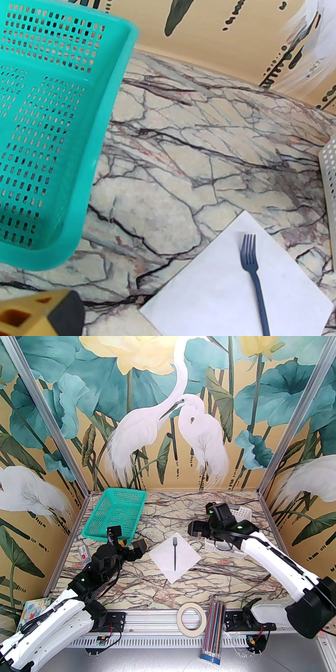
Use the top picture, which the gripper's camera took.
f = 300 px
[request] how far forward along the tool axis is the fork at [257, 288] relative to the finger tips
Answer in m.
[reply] 0.160 m.
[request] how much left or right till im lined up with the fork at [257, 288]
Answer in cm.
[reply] 6.6 cm right.
